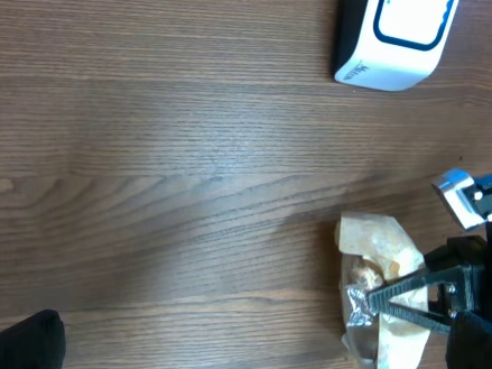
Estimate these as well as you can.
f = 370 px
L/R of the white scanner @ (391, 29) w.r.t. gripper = right
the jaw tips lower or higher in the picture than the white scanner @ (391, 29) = lower
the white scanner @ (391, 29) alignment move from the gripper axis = 12.6 cm right; 6.9 cm up
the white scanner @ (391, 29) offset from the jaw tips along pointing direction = 28.9 cm
